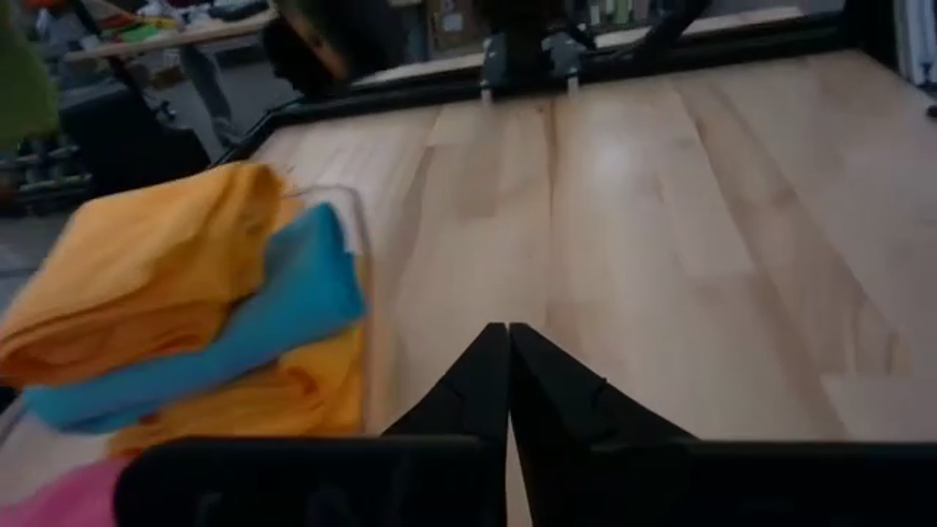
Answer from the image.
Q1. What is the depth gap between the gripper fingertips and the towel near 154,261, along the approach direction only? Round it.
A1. 9 cm

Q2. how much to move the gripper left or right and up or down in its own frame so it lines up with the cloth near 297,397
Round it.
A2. left: 9 cm, then down: 8 cm

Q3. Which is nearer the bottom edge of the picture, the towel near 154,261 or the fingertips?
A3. the fingertips

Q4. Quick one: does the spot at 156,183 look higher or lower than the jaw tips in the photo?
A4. higher

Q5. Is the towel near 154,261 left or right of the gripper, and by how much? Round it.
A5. left: 15 cm

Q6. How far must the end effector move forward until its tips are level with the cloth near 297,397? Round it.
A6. 9 cm

